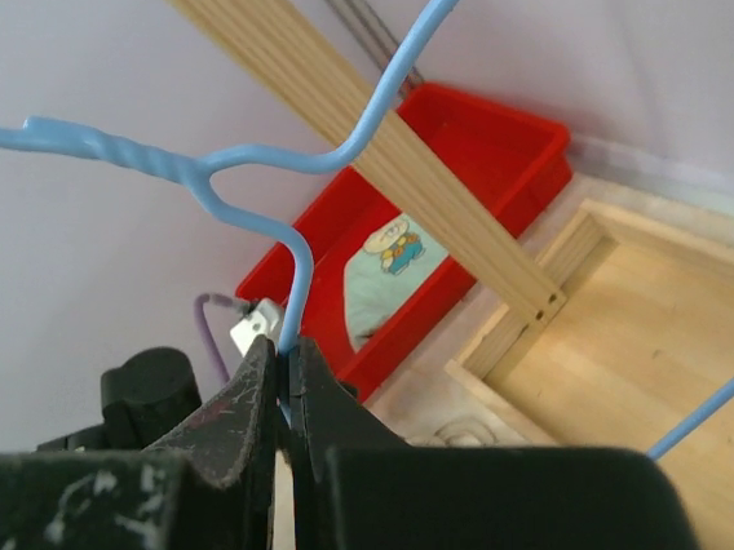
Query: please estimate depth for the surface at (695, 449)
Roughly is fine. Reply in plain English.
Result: About 484 millimetres.
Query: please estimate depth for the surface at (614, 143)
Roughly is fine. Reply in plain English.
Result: About 681 millimetres.
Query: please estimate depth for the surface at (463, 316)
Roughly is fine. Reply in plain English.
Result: About 685 millimetres.
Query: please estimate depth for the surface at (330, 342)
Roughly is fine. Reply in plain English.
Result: About 786 millimetres.
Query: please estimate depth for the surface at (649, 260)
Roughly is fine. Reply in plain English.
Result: About 587 millimetres.
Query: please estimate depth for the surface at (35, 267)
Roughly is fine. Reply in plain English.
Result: About 677 millimetres.
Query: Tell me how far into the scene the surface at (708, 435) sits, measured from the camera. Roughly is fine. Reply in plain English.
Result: Roughly 484 millimetres from the viewpoint.
